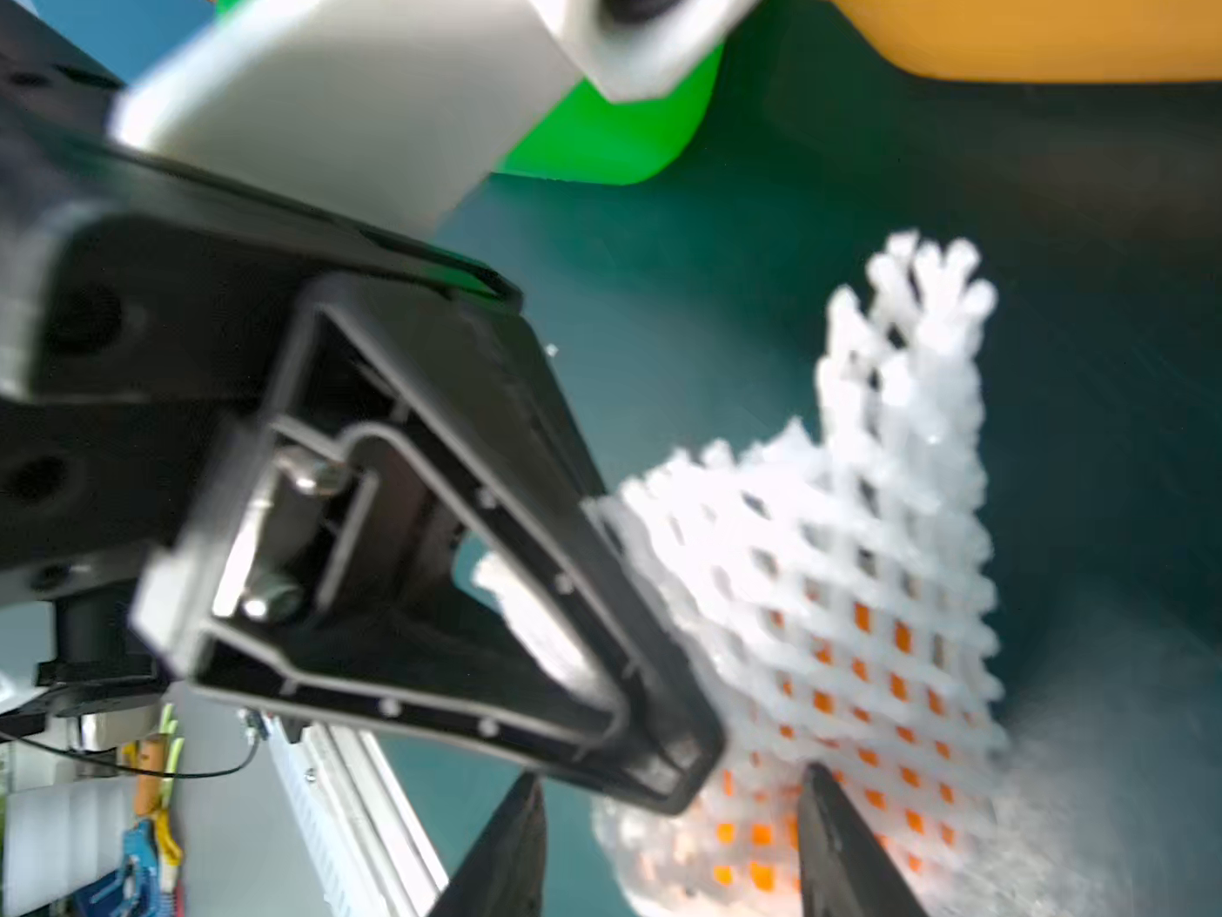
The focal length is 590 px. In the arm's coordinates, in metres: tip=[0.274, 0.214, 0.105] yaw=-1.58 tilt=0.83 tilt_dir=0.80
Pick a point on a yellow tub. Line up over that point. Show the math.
Yellow tub: pixel (950, 33)
Where the gripper would land: (684, 800)
Gap right in the picture ~ 0.032 m
Gap up in the picture ~ 0.154 m
Picture right, in the arm's axes = (cos(yaw), sin(yaw)) = (cos(-1.58), sin(-1.58)) = (-0.009, -1.000)
Picture up, in the arm's axes = (-sin(yaw), cos(yaw)) = (1.000, -0.009)
Move = gap right * picture right + gap up * picture up = 0.032 * (-0.009, -1.000) + 0.154 * (1.000, -0.009) = (0.154, -0.033) m
New position = tip + move = (0.274, 0.214) + (0.154, -0.033) = (0.428, 0.181) m
Distance to move = sqrt(0.154**2 + (-0.033)**2) = 0.157 m
Lined up to begin with (within 0.02 m)? 0.157 >= 0.02, so no
